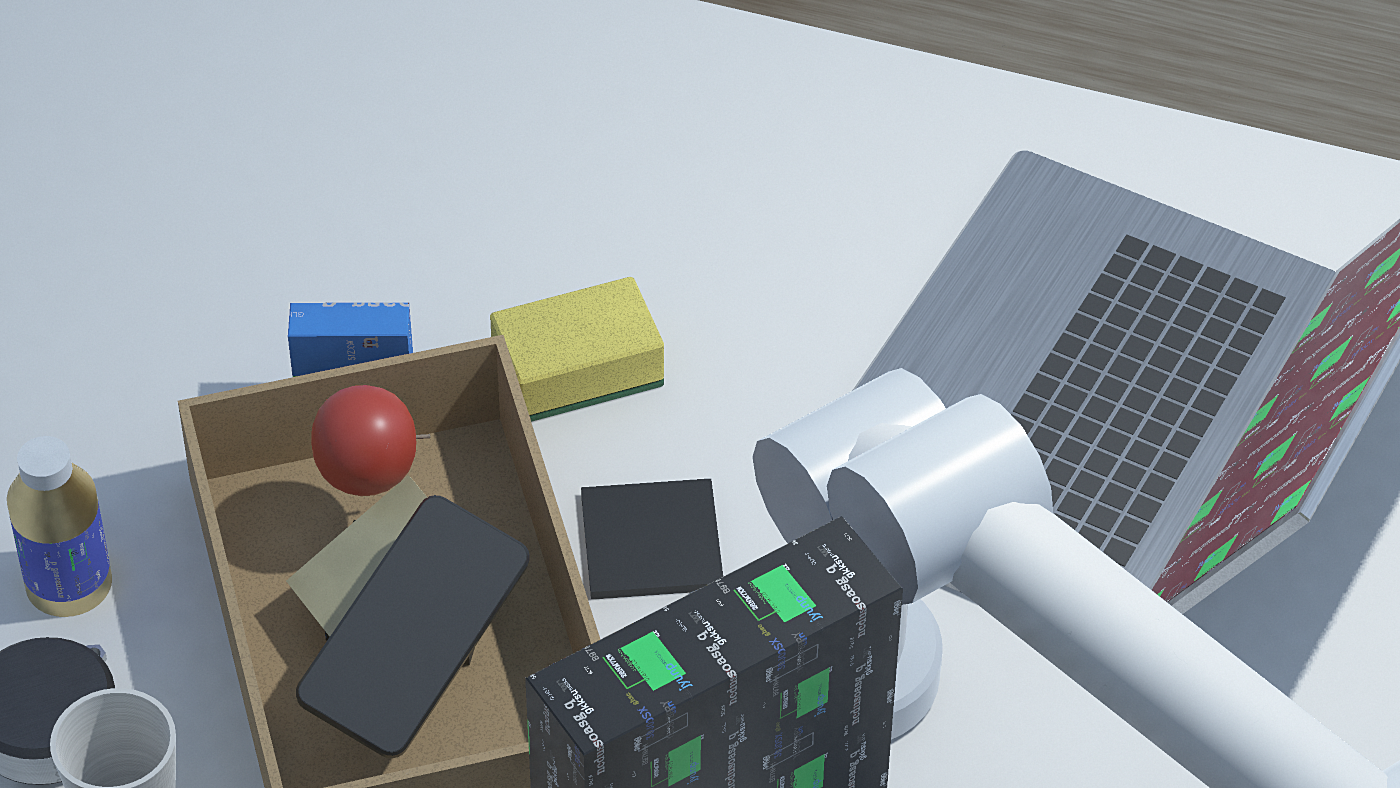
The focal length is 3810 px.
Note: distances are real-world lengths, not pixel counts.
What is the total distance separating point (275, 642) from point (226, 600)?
0.257ft

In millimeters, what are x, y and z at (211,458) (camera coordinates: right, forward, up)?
(-297, 2314, -39)

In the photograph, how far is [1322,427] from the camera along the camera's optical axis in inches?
84.91

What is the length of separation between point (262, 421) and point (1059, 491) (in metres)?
0.485

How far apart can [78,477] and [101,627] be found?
0.345 ft

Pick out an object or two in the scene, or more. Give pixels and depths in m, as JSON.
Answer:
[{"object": "laptop", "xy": [1156, 366], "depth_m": 2.378}, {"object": "phone", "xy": [412, 626], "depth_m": 2.167}]

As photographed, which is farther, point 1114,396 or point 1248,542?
point 1114,396

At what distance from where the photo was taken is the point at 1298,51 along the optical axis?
3.781 meters

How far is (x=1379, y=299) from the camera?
7.408 feet

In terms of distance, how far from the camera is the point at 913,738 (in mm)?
2213

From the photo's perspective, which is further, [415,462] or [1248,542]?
[415,462]

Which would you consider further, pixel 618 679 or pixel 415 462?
pixel 415 462

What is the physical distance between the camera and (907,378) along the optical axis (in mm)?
2084

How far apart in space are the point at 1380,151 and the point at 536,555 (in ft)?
5.342

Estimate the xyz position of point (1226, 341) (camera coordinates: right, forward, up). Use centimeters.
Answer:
(33.1, 239.2, 3.3)

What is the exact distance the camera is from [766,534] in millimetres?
2307

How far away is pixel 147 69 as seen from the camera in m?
2.555

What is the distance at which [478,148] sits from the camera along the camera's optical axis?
2511 millimetres
